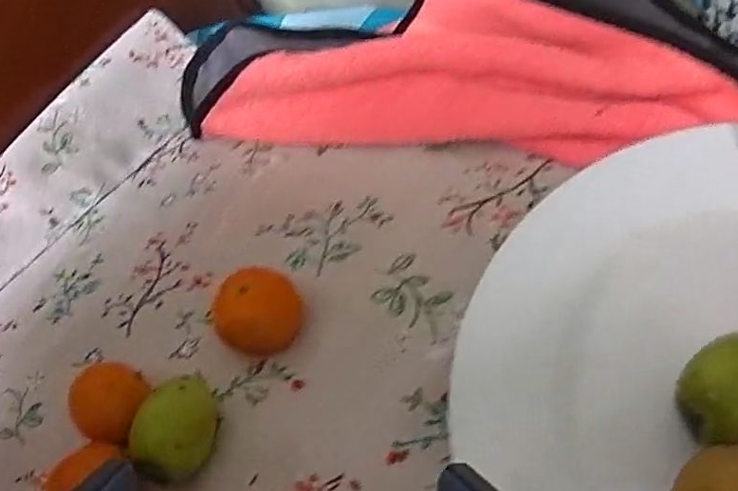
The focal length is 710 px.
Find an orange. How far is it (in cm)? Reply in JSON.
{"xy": [256, 307], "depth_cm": 24.9}
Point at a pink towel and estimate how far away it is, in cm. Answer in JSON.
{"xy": [488, 63], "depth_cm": 27.5}
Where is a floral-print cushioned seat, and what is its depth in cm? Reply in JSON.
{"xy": [93, 243], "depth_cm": 36.0}
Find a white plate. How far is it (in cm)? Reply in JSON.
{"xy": [683, 239], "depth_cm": 20.7}
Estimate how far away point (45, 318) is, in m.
0.328
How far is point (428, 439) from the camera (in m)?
0.212
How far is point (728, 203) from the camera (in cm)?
20.6
